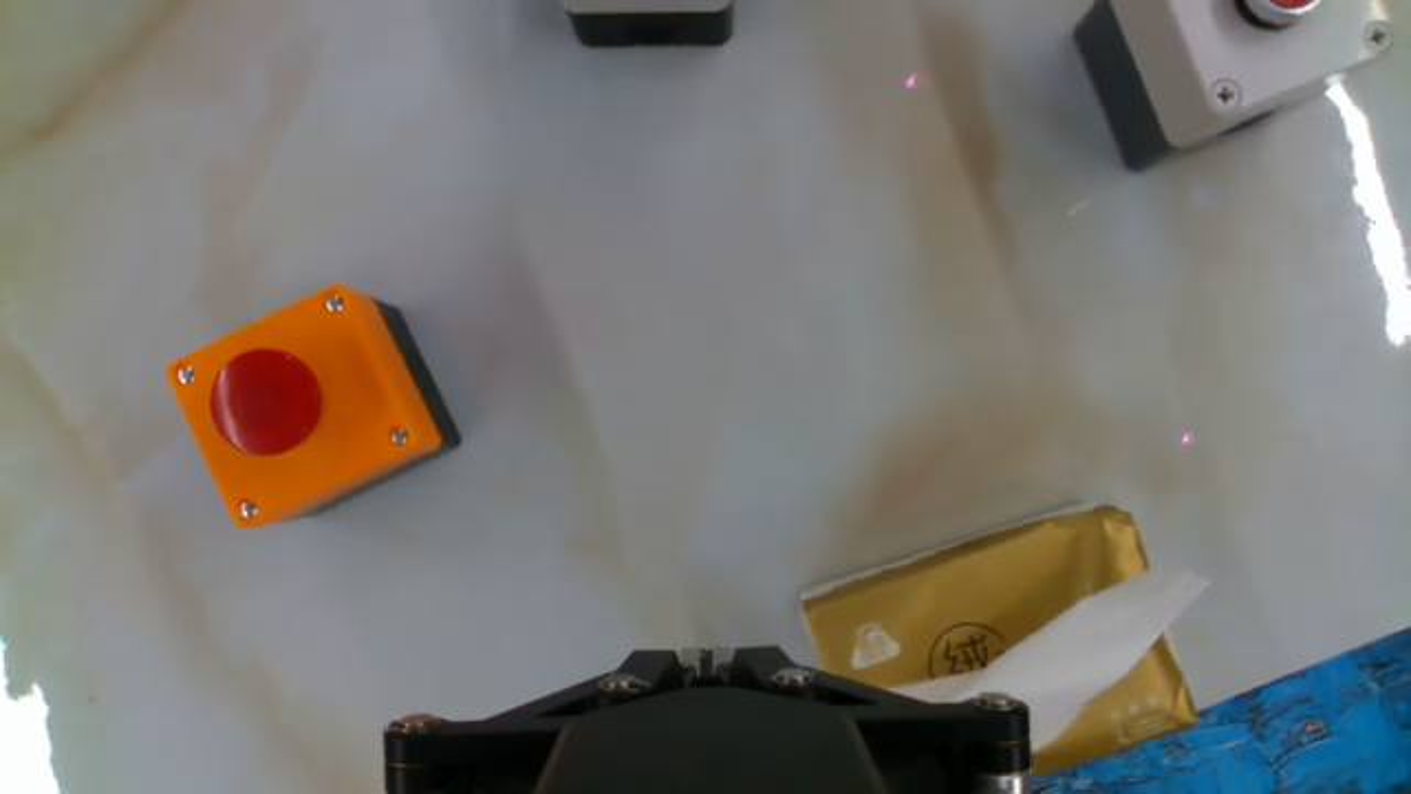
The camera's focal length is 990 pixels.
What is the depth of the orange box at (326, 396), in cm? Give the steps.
Actual size ~ 9.1 cm
Opposite edges: (204, 454), (417, 354)
Size in pixels = sqrt((417 - 204)**2 + (454 - 354)**2) = 235 px
Depth = focal length * actual size / size in pixels = 990 * 9.1 / 235 = 38.3 cm
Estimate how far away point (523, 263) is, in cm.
45.4
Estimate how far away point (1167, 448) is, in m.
0.445
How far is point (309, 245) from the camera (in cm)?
45.7
